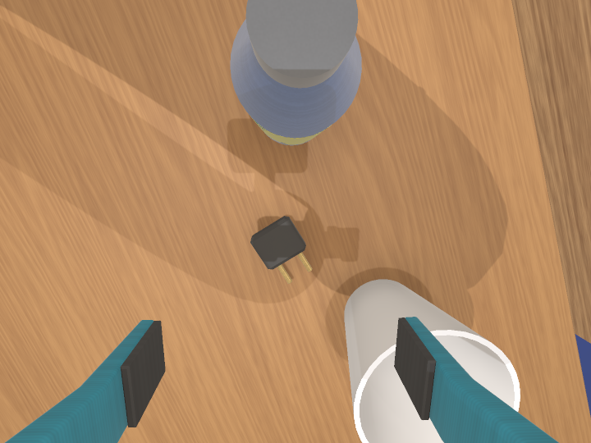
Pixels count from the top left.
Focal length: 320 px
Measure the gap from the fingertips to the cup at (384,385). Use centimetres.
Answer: 16.8 cm
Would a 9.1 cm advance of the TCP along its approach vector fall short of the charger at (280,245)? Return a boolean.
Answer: true
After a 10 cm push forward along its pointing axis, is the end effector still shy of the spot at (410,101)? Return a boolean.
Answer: true
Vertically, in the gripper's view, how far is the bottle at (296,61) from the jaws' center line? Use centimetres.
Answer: 8.7 cm up
